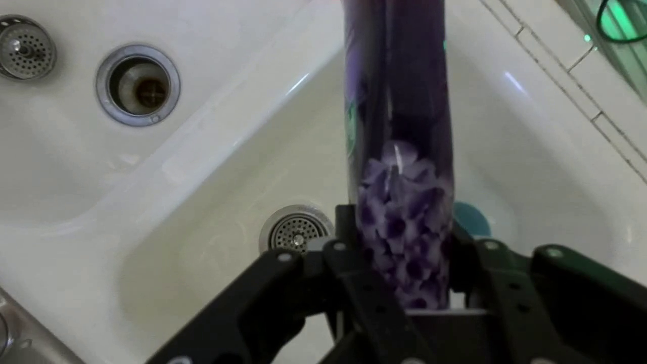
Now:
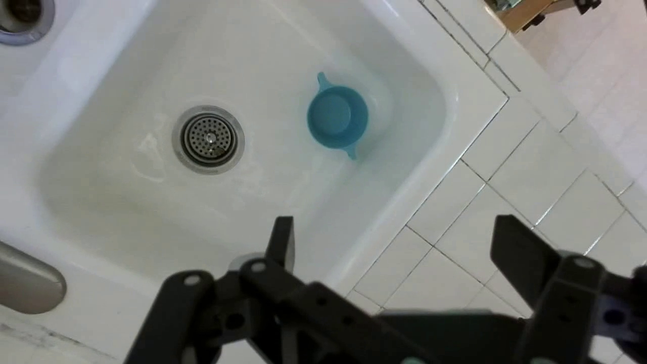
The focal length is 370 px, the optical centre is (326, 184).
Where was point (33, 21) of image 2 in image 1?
[155, 106]
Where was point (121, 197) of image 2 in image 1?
[192, 297]
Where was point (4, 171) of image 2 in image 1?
[89, 255]
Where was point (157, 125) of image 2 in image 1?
[248, 221]
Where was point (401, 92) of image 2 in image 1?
[529, 216]
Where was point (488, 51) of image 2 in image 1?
out of view
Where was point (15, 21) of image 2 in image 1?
[139, 105]
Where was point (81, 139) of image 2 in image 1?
[174, 228]
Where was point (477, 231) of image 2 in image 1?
out of view
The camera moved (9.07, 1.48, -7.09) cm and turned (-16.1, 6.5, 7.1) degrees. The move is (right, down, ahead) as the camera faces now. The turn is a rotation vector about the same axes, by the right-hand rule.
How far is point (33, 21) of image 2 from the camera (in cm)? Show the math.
Same point in image 1: (155, 106)
Lens distortion: small
With the camera's turn undone = (155, 106) rotated by (16.1, -6.5, -7.1) degrees = (62, 7)
Disparity in x = 62 - 33 = 29 px
Pixels from centre = 62 - 326 = -264 px
Depth = (focal length · move right - pixels from centre · move ahead) / disparity = (370 · 9.07 - (-264) · (-7.09)) / 29 = (3355.9 - 1871.76) / 29 = 1484.14 / 29 = 51.2 cm
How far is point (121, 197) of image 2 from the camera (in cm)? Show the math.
Same point in image 1: (192, 297)
Lens distortion: small
With the camera's turn undone = (192, 297) rotated by (16.1, -6.5, -7.1) degrees = (159, 210)
Disparity in x = 159 - 121 = 38 px
Pixels from centre = 159 - 326 = -167 px
Depth = (focal length · move right - pixels from centre · move ahead) / disparity = (370 · 9.07 - (-167) · (-7.09)) / 38 = (3355.9 - 1184.03) / 38 = 2171.87 / 38 = 57.2 cm
